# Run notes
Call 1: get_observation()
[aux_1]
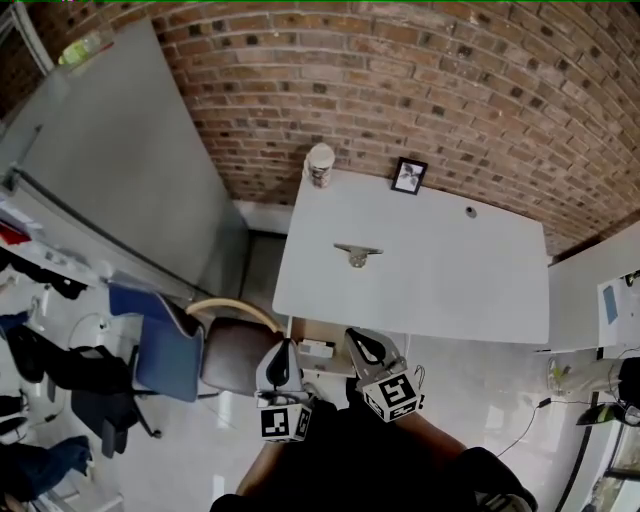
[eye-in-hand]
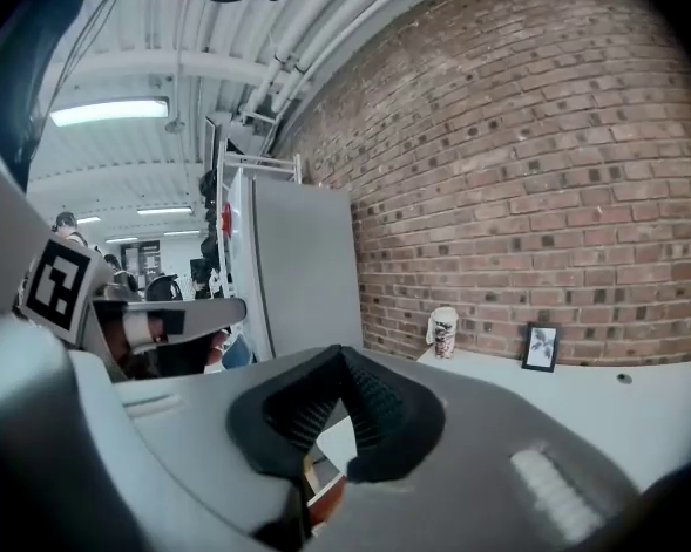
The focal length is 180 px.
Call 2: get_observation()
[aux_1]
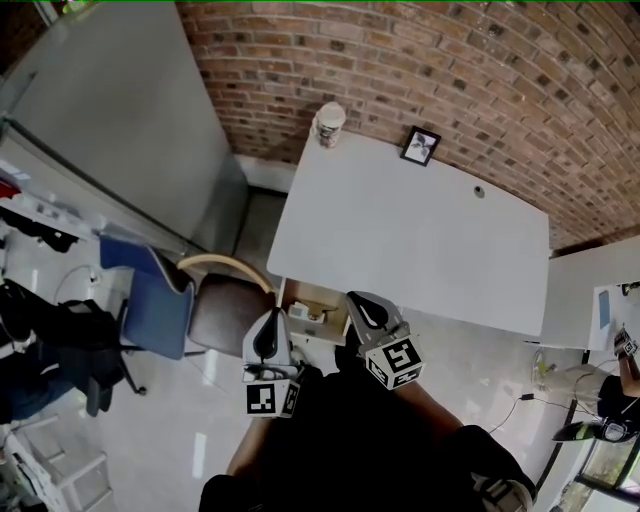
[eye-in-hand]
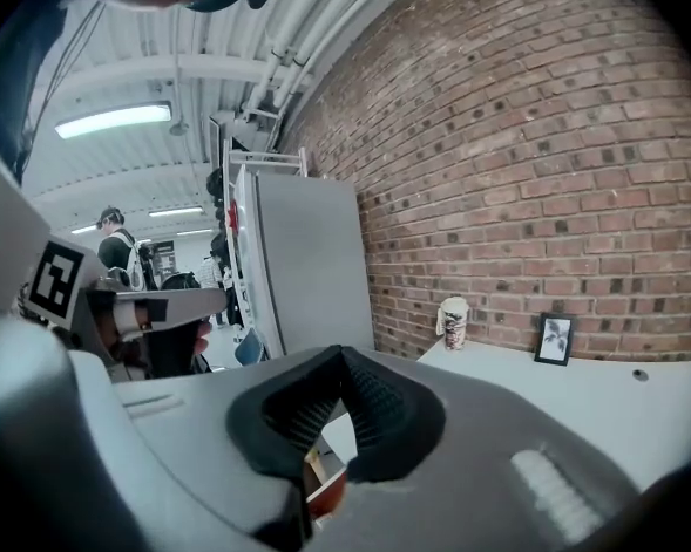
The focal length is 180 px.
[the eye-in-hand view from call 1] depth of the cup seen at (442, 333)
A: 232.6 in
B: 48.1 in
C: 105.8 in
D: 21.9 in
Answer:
D: 21.9 in
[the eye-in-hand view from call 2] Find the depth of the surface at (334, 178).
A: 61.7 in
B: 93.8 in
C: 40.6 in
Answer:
C: 40.6 in
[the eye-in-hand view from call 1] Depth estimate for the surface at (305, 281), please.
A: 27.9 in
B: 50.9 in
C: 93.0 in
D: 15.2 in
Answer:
A: 27.9 in
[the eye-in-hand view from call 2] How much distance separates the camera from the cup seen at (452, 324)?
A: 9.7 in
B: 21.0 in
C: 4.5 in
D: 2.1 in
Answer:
B: 21.0 in
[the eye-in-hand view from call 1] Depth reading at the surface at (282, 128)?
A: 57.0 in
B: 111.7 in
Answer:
A: 57.0 in
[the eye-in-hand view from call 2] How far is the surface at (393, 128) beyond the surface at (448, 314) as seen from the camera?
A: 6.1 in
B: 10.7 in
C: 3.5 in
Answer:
C: 3.5 in
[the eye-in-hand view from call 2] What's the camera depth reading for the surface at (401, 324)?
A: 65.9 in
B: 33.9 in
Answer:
B: 33.9 in
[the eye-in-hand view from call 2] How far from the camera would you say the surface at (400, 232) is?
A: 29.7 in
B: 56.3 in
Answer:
A: 29.7 in
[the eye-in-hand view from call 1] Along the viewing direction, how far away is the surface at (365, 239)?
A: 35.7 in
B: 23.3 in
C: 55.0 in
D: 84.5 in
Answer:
A: 35.7 in
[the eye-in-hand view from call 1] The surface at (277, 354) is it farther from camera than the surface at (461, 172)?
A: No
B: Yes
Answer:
B: Yes
